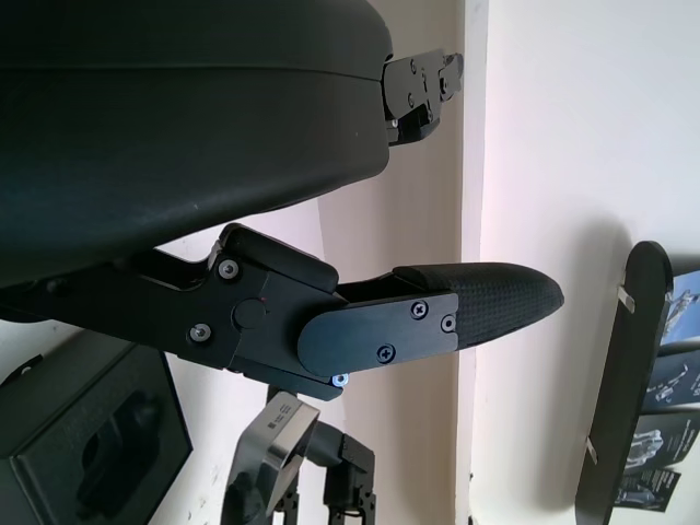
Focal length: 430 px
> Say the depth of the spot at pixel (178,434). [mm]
~214 mm
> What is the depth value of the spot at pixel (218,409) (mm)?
~343 mm
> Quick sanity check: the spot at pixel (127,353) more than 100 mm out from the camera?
Yep
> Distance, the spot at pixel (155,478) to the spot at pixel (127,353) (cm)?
~6.4 cm
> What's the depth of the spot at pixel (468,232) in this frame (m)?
~0.635 m
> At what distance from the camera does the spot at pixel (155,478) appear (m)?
~0.196 m
